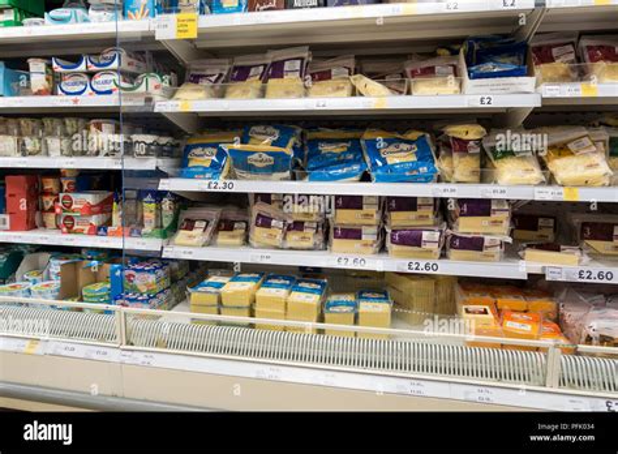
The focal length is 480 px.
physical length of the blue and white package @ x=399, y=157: 0.25 metres
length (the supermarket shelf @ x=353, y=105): 1.17 metres
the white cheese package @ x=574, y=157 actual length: 0.27 metres
